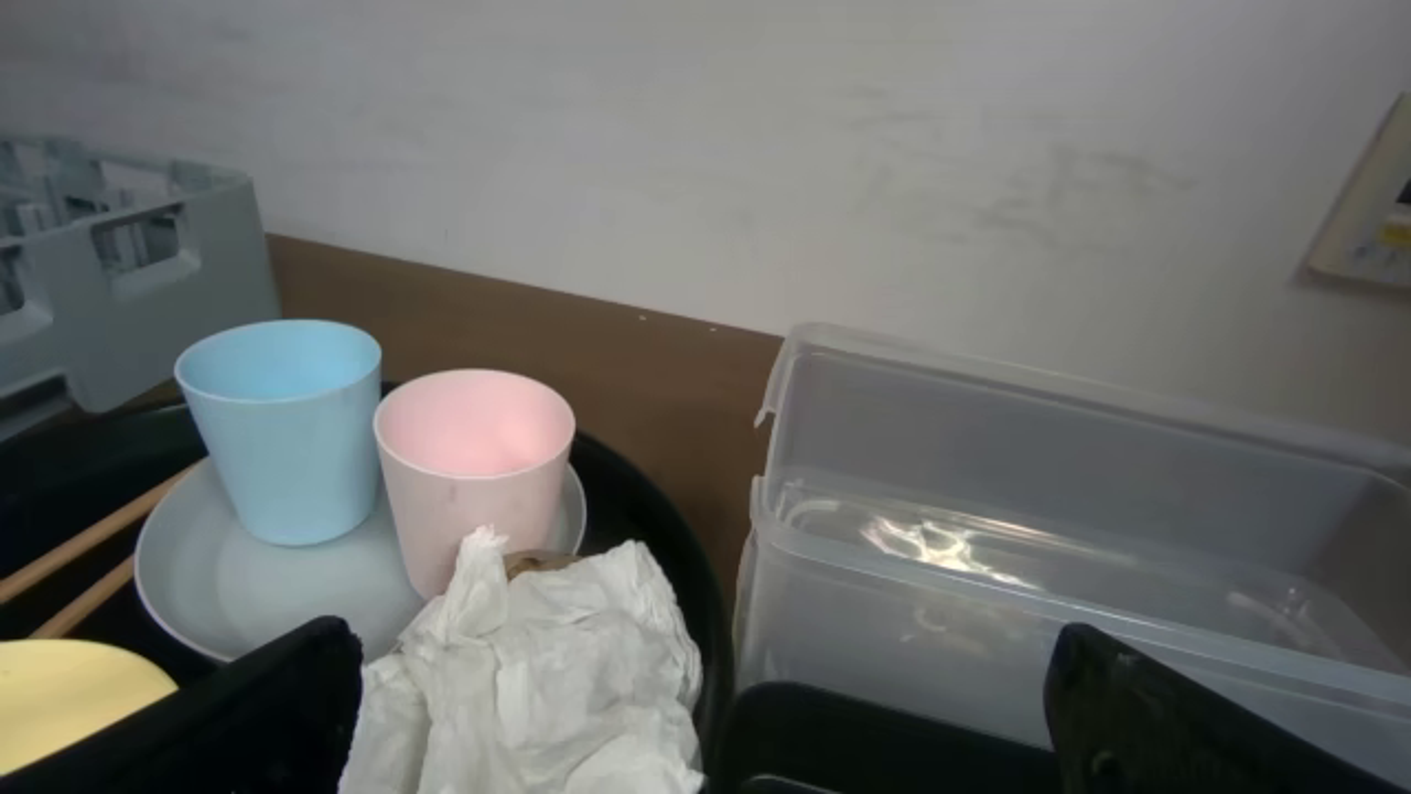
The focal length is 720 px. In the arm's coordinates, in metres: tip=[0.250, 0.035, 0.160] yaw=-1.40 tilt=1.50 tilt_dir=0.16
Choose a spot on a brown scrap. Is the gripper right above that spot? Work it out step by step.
Brown scrap: at (536, 561)
Going straight down, the gripper lands: below the picture
Error right in the picture ≈ -0.048 m
Error up in the picture ≈ 0.145 m
Picture right, in the arm's axes = (cos(yaw), sin(yaw)) = (cos(-1.40), sin(-1.40)) = (0.170, -0.985)
Picture up, in the arm's axes = (-sin(yaw), cos(yaw)) = (0.985, 0.170)
Move = error right × picture right + error up × picture up = -0.048 × (0.170, -0.985) + 0.145 × (0.985, 0.170) = (0.135, 0.072) m
Goal = tip + move = (0.250, 0.035) + (0.135, 0.072) = (0.385, 0.107) m
Distance to move = √(0.135² + 0.072²) = 0.153 m
Lined up (within 0.02 m)? 0.153 ≥ 0.02, so no
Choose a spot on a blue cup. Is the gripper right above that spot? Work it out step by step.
Blue cup: at (281, 426)
Going straight down, the gripper lands: below the picture
Error right in the picture ≈ -0.161 m
Error up in the picture ≈ 0.183 m
Picture right, in the arm's axes = (cos(yaw), sin(yaw)) = (cos(-1.40), sin(-1.40)) = (0.170, -0.985)
Picture up, in the arm's axes = (-sin(yaw), cos(yaw)) = (0.985, 0.170)
Move = error right × picture right + error up × picture up = -0.161 × (0.170, -0.985) + 0.183 × (0.985, 0.170) = (0.153, 0.190) m
Goal = tip + move = (0.250, 0.035) + (0.153, 0.190) = (0.403, 0.225) m
Distance to move = √(0.153² + 0.190²) = 0.244 m
Lined up (within 0.02 m)? 0.244 ≥ 0.02, so no
